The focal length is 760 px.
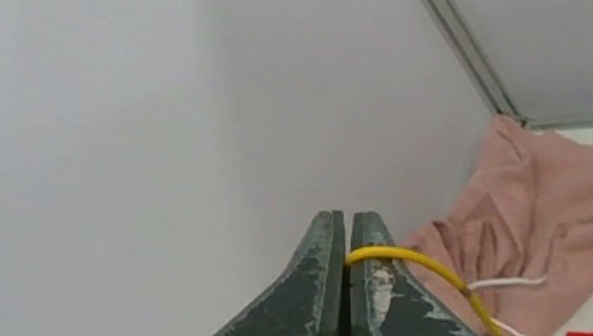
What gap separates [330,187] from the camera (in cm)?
92.2

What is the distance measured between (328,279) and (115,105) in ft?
2.192

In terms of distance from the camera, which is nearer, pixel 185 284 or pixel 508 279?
pixel 185 284

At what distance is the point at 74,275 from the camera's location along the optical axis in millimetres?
715

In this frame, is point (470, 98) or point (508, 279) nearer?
point (508, 279)

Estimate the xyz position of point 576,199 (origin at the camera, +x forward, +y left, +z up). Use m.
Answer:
(0.880, -0.336, -0.037)

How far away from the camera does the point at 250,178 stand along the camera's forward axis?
84.5 cm

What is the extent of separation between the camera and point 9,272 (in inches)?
26.72

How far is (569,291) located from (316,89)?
37.2 centimetres

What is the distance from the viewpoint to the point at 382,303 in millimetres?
96

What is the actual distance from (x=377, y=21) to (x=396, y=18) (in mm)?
39

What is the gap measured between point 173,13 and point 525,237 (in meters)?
0.476

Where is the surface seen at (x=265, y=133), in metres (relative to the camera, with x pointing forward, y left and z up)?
(0.862, 0.033, 0.041)

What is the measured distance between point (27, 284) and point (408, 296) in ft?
2.114

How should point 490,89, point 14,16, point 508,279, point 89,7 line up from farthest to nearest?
1. point 490,89
2. point 508,279
3. point 89,7
4. point 14,16

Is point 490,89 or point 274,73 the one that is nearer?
point 274,73

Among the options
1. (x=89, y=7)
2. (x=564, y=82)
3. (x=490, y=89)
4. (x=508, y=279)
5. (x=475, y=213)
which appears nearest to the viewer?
(x=89, y=7)

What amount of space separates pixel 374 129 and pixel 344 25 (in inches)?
5.51

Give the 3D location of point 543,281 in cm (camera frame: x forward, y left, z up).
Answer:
(81.2, -27.1, -12.4)

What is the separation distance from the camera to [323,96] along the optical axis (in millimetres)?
919

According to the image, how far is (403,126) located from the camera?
3.320ft

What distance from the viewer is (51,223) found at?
2.304 ft

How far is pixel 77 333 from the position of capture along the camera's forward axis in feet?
2.345
